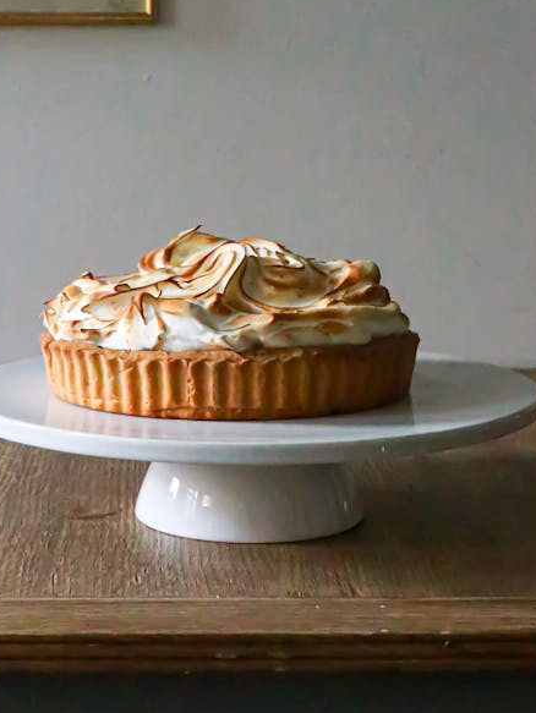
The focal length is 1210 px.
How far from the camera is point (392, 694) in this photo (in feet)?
2.29

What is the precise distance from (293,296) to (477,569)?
225 mm

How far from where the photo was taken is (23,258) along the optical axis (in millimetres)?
1434

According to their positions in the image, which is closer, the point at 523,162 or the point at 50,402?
the point at 50,402

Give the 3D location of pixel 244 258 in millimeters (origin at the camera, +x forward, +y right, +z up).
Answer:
(852, -17, 69)

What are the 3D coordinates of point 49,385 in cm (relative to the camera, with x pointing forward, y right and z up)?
(92, -17, -2)

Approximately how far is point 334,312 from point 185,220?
25.2 inches

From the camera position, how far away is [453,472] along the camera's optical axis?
1.03 m

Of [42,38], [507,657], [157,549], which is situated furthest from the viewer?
[42,38]

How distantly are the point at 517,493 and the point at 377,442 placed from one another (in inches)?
10.6

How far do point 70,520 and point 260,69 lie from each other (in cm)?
71

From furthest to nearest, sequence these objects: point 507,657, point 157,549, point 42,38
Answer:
point 42,38 → point 157,549 → point 507,657

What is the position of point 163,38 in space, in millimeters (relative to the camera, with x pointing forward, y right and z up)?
(1398, -123, 375)

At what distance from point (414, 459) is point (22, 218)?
60cm

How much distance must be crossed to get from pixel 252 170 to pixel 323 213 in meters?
0.10

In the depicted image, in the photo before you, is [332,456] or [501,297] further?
[501,297]

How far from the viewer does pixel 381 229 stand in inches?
57.2

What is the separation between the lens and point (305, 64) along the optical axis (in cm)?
141

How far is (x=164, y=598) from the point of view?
0.72 m

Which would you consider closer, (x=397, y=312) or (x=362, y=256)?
(x=397, y=312)

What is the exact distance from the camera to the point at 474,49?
1425 millimetres

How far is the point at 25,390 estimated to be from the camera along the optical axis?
0.90m

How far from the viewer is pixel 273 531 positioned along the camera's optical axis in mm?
826
